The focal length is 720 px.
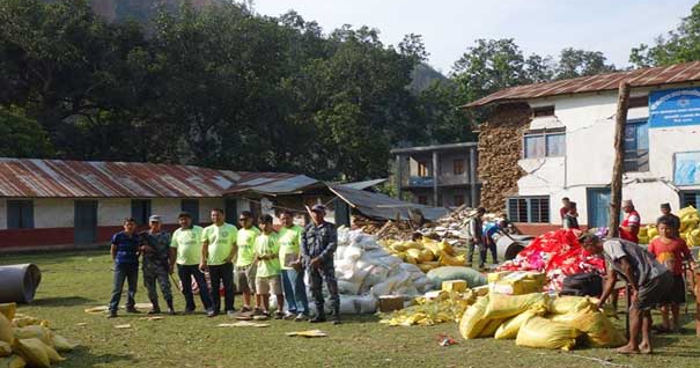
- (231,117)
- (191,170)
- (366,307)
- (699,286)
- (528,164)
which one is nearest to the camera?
(699,286)

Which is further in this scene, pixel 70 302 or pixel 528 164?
pixel 528 164

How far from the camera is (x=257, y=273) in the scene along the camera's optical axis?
1070 centimetres

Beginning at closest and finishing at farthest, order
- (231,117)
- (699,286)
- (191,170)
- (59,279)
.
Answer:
1. (699,286)
2. (59,279)
3. (191,170)
4. (231,117)

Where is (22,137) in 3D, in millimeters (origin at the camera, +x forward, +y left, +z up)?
(31711, 14404, 2064)

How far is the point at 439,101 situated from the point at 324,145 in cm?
1226

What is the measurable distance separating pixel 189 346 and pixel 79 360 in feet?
4.09

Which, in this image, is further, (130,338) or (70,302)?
(70,302)

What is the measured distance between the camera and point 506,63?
54002mm

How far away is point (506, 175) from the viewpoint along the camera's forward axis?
2848cm

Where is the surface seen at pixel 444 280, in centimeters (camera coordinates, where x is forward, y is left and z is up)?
(1257, -165, -168)

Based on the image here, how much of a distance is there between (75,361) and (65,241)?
74.7 feet

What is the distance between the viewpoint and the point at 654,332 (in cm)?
861

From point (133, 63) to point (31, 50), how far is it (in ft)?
16.1

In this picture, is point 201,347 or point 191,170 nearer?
point 201,347

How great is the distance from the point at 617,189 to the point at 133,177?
24770mm

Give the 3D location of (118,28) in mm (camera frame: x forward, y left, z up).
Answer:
(38725, 12463, 8384)

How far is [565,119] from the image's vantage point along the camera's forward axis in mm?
26590

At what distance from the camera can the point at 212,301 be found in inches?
440

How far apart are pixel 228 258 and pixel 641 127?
62.0ft

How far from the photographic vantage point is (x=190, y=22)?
4220cm

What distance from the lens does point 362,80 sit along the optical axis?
5009 cm

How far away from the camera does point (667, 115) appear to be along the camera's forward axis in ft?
79.9
